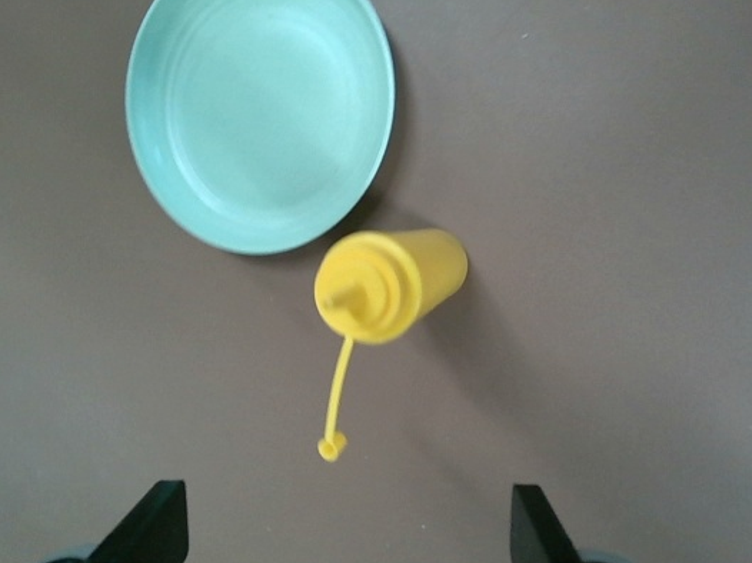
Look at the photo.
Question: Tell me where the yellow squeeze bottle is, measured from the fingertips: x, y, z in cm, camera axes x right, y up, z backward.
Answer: (0.6, 6.5, -5.8)

